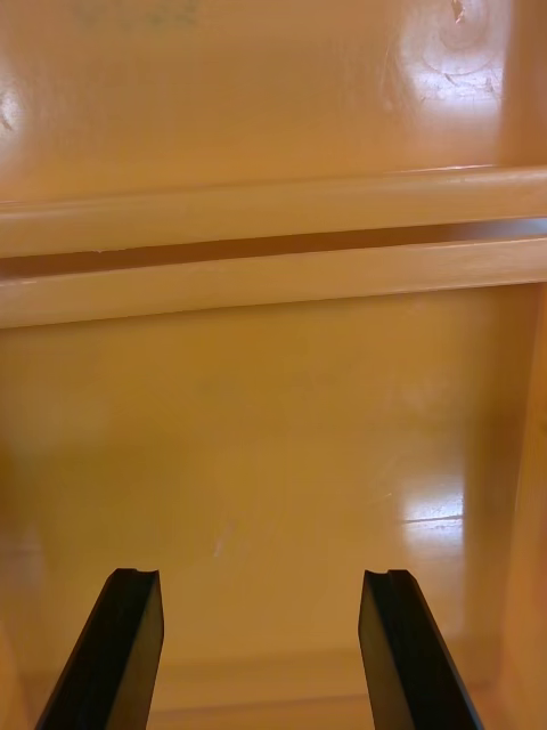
So how far away from us is the spot at pixel (491, 152) in this picture?
a) 425 millimetres
b) 194 millimetres
c) 88 millimetres
Answer: b
For the spot at pixel (527, 309) and the spot at pixel (242, 88), which is farther from the camera?
a) the spot at pixel (242, 88)
b) the spot at pixel (527, 309)
Answer: b
What distance is the spot at pixel (438, 61) from the camera at?
a) 182 millimetres
b) 344 millimetres
Answer: a
Okay, the spot at pixel (149, 565) versus the spot at pixel (187, 282): which one's closer to the camera?
a) the spot at pixel (149, 565)
b) the spot at pixel (187, 282)
Answer: b
400 millimetres — is the spot at pixel (454, 72) closer than that to the camera?
a) Yes
b) No
Answer: a
